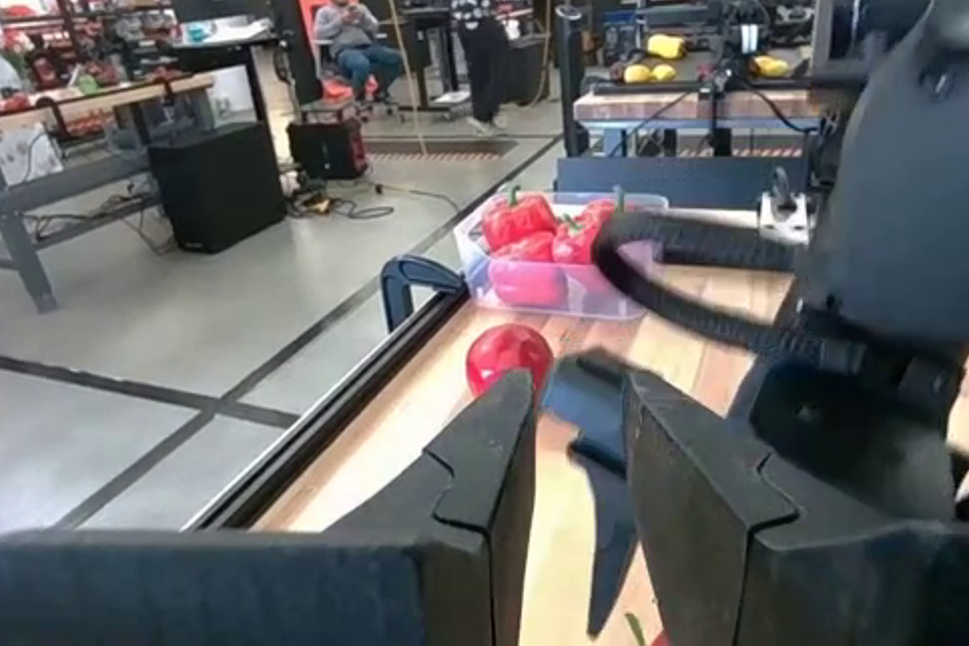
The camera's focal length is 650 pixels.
### Where is the red tomato located at x=510, y=348 left-right relative to the gripper fingers, and how far?
0.023 meters left, approximately.

### Is the red tomato located at x=510, y=348 beyond where the jaws end up after a 0.2 meters advance along their pointing direction? Reply YES or NO.
YES.

